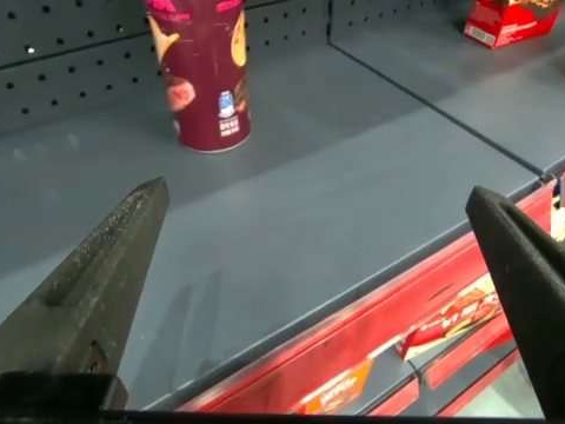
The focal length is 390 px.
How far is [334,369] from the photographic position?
21.6cm

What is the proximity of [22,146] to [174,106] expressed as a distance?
13.8 cm

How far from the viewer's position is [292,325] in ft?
0.677

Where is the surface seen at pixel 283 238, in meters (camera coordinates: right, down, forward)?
(0.000, 0.017, 0.247)

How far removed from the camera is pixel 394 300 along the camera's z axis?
0.225 m

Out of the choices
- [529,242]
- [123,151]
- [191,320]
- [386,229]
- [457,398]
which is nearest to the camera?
[529,242]

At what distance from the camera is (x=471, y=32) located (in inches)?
17.38

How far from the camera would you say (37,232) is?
25.4 centimetres

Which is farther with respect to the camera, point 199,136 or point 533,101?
point 533,101

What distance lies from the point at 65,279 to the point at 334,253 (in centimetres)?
17.4

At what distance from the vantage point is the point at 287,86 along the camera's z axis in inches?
14.80

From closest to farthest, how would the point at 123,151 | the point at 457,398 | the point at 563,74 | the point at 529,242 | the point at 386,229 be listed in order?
the point at 529,242, the point at 386,229, the point at 123,151, the point at 563,74, the point at 457,398

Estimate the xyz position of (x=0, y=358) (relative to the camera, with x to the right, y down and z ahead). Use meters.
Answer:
(-0.049, 0.026, 0.067)

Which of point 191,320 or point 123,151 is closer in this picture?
point 191,320

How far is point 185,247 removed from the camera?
0.242 metres

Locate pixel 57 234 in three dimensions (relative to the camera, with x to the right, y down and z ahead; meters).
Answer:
(-0.146, 0.015, 0.251)

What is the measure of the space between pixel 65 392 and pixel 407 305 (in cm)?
20.2

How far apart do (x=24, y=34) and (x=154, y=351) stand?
10.15 inches

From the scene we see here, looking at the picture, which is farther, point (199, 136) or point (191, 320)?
point (199, 136)

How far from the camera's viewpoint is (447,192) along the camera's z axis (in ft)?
0.904

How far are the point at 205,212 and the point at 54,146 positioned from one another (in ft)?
0.497

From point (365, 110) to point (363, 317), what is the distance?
0.661 ft

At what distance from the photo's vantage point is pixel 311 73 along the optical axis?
392 mm
